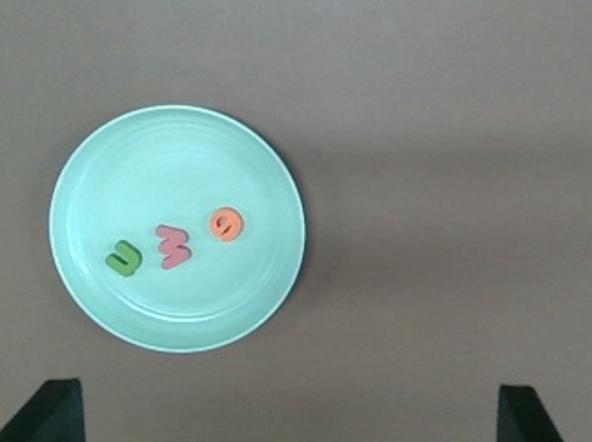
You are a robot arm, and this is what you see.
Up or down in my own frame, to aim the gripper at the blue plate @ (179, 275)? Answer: down
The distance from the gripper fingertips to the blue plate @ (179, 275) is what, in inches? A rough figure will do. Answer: 17
